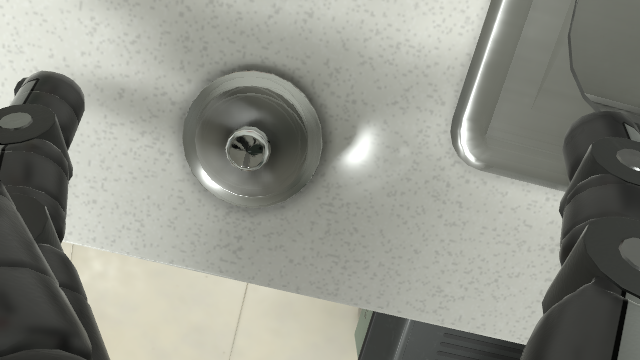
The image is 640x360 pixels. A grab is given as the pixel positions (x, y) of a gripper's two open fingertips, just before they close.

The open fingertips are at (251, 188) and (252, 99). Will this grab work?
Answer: Yes

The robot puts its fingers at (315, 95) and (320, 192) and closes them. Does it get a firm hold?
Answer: No

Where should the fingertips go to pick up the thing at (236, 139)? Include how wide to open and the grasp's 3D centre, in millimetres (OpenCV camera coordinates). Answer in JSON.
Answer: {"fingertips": [[209, 123], [290, 164]], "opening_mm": 42, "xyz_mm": [-33, -17, 228]}

